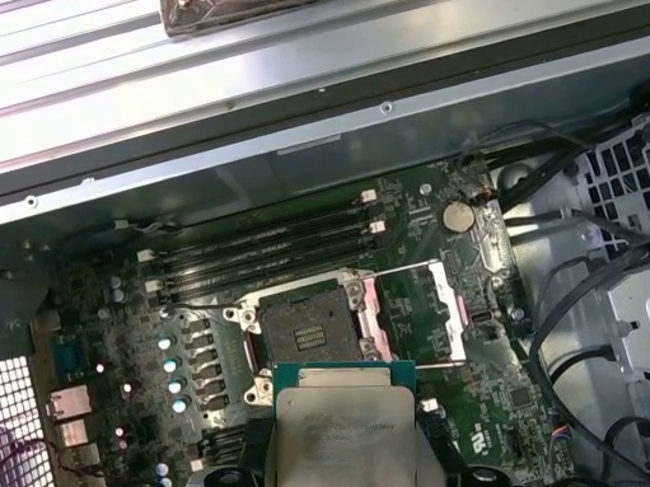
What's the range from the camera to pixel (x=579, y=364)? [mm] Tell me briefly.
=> 338 mm.
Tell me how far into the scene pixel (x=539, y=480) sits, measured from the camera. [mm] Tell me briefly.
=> It's 321 mm away.
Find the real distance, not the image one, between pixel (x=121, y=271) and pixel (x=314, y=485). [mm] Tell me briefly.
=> About 228 mm apart.
